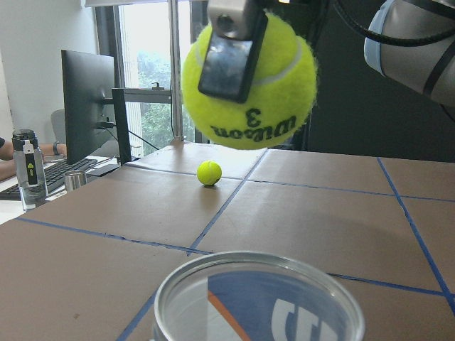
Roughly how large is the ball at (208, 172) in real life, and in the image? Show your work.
Real size ≈ 6.7 cm
Endpoints: (200, 181), (217, 164)
Size in the image = √((217 − 200)² + (181 − 164)²) = 24 px
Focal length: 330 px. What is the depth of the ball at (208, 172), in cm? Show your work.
Distance from the camera = focal length × real size / size in the image = 330 × 6.7 / 24 = 92.1 cm
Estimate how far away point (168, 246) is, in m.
0.599
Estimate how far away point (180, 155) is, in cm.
122.2
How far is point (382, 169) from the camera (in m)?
1.060
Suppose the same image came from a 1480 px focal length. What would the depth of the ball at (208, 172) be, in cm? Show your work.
Distance from the camera = focal length × real size / size in the image = 1480 × 6.7 / 24 = 413.2 cm
